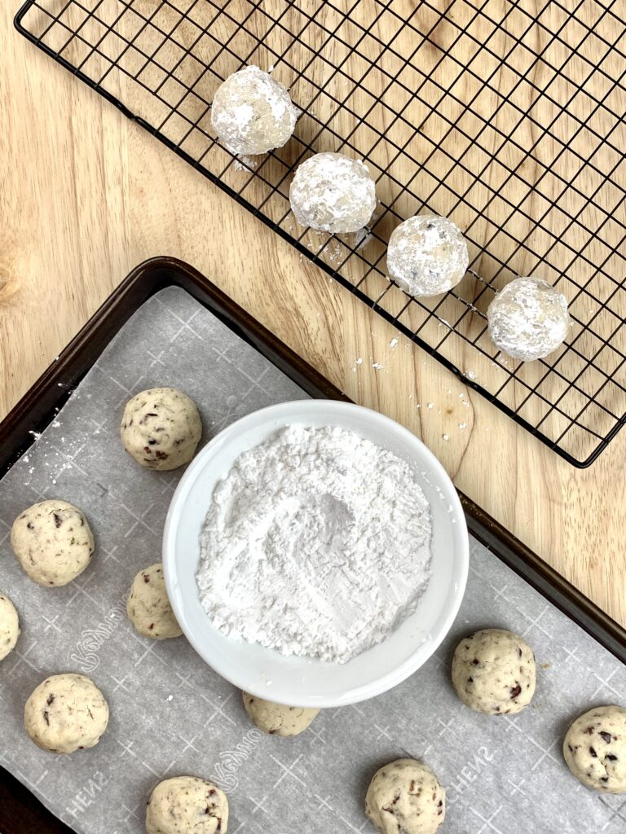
[INFO] the white bowl at [301, 669] grasp width: 0.118 m
[INFO] the mound of powdered sugar at [315, 544] grasp width: 0.090 m
[INFO] the snowball cookie at [252, 112] grasp width: 0.034 m
[INFO] the unbaked dough ball with cranberry pieces at [161, 427] grasp width: 0.033 m
[INFO] the white bowl at [301, 669] z distance from camera: 0.505 m
[INFO] depth at the mound of powdered sugar at [315, 544]: 0.500 m
